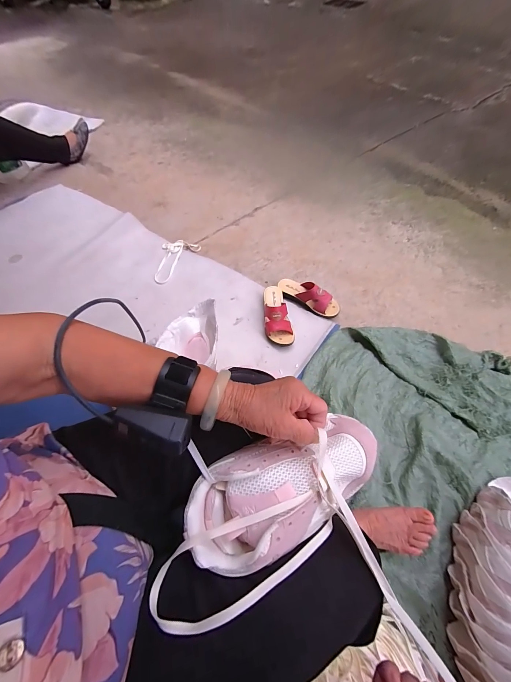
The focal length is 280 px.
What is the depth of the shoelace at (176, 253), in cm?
112.0
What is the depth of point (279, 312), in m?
0.880
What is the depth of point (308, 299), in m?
0.920
